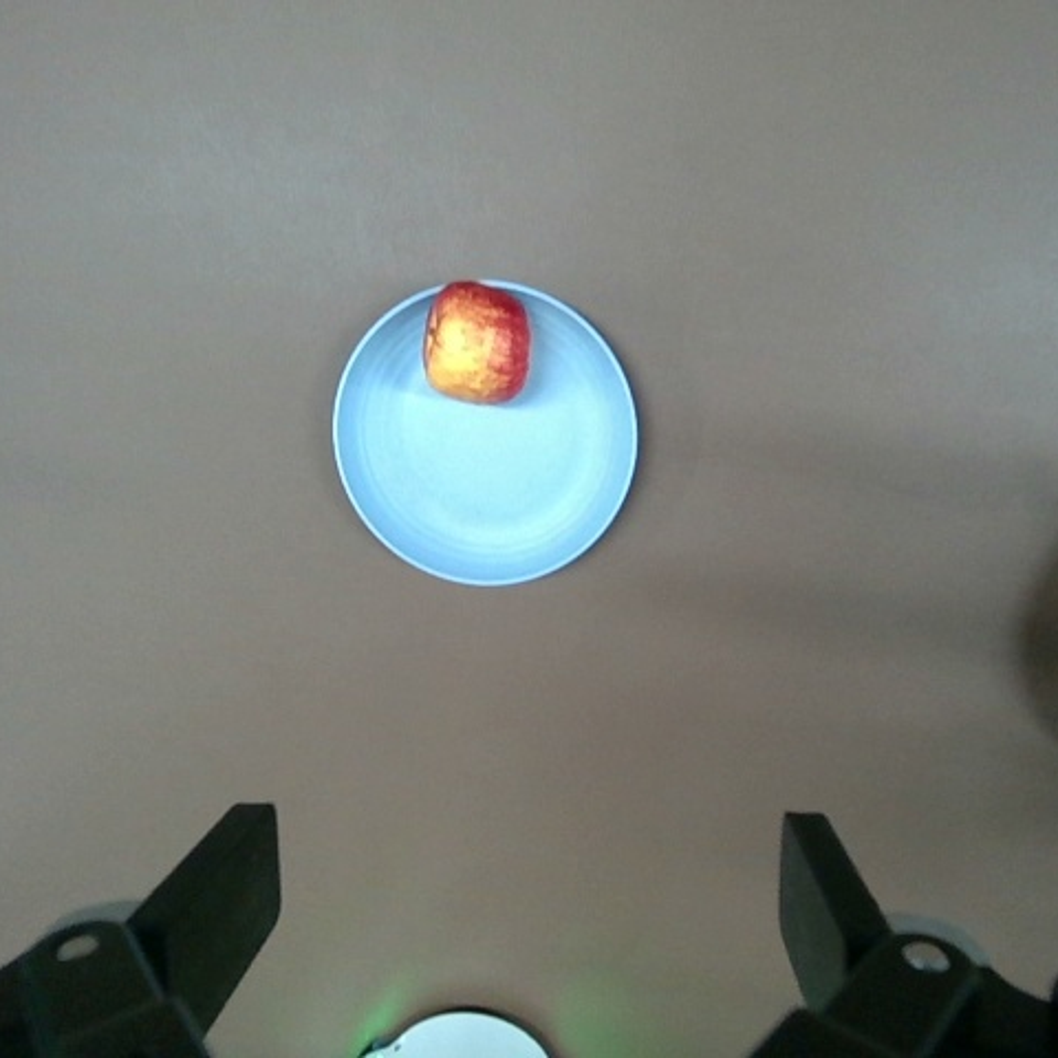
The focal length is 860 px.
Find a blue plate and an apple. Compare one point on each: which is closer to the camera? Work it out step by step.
Blue plate: pixel (486, 494), depth ≈ 59.5 cm
Apple: pixel (477, 325), depth ≈ 51.0 cm
Depths: 51.0 < 59.5
Closer: apple
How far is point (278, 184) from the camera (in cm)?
55.6
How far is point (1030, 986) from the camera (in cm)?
68.2
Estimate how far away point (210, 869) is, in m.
0.125
